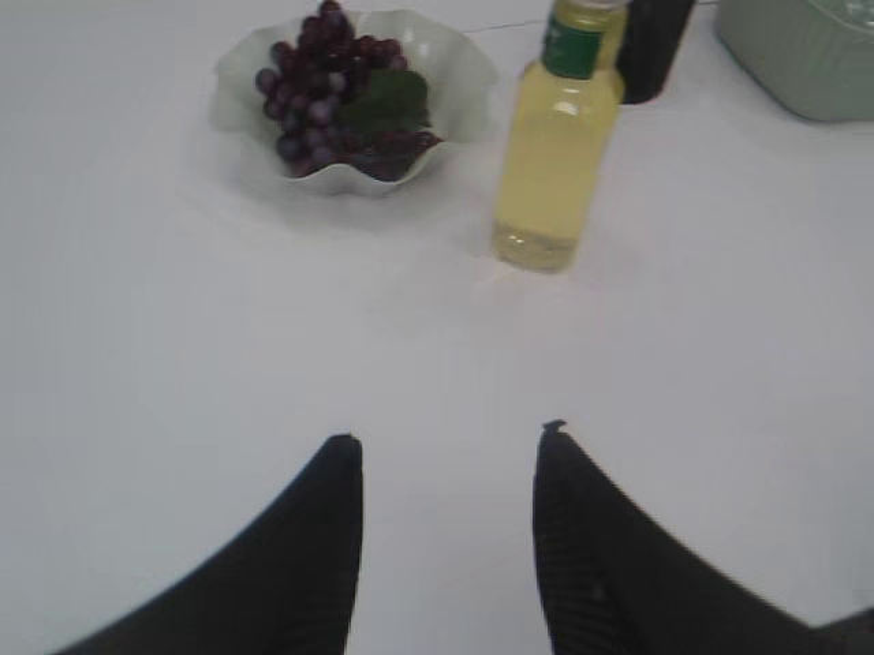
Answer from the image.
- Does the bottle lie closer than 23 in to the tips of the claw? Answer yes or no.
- yes
